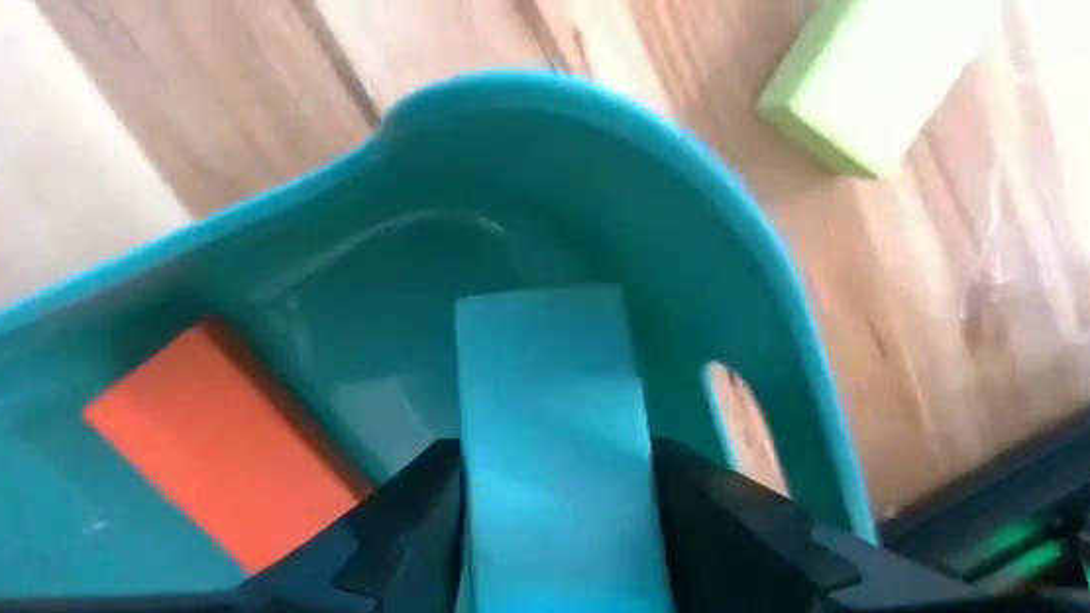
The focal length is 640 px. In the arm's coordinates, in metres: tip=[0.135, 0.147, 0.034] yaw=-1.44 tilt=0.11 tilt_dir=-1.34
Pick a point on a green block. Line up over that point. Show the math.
Green block: at (880, 52)
Where the gripper would land: (568, 464)
Offset right in the image ~ 0.068 m
Offset up in the image ~ 0.069 m
Image right, in the arm's axes = (cos(yaw), sin(yaw)) = (cos(-1.44), sin(-1.44)) = (0.130, -0.991)
Image up, in the arm's axes = (-sin(yaw), cos(yaw)) = (0.991, 0.130)
Move = offset right * image right + offset up * image up = 0.068 * (0.130, -0.991) + 0.069 * (0.991, 0.130) = (0.077, -0.058) m
Target = tip + move = (0.135, 0.147) + (0.077, -0.058) = (0.212, 0.089) m
Length of the move = sqrt(0.077**2 + (-0.058)**2) = 0.096 m
Already lined up (within 0.02 m)? 0.096 >= 0.02, so no
